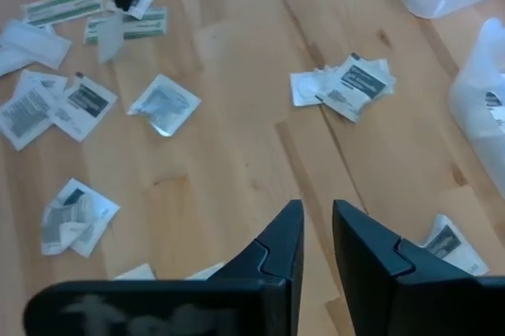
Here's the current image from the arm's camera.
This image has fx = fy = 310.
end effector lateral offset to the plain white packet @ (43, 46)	left: 27.6 cm
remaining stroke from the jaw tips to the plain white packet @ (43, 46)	24.8 cm
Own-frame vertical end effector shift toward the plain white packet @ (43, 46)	up
